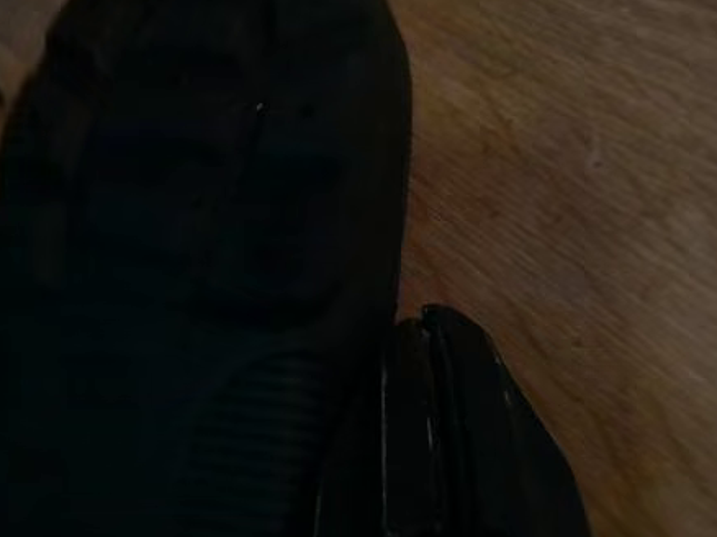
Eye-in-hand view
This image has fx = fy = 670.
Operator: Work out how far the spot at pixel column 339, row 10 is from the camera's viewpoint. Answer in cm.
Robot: around 12.1 centimetres
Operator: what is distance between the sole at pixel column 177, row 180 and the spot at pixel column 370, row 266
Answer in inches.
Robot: around 1.3 inches
